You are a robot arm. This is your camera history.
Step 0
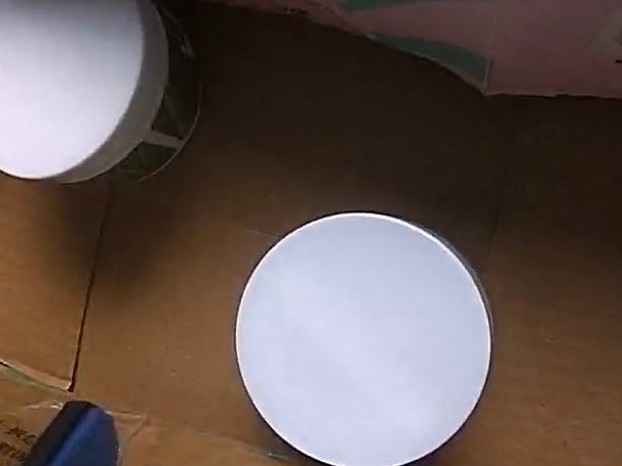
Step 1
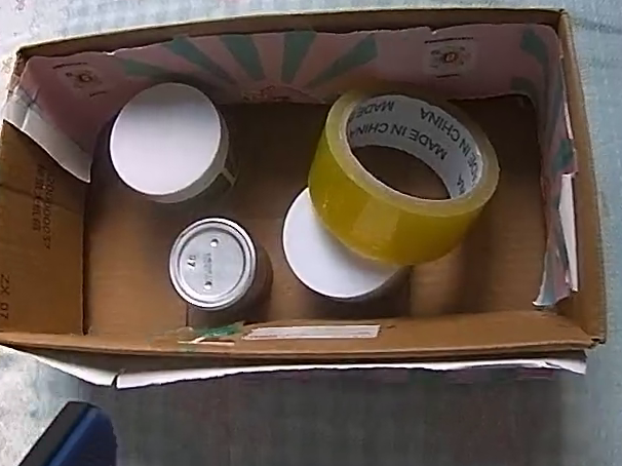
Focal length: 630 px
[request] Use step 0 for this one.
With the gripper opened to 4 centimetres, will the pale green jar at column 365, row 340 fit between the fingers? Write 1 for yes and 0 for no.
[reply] 0
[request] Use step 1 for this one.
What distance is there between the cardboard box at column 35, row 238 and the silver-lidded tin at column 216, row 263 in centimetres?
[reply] That's roughly 11.6 centimetres.
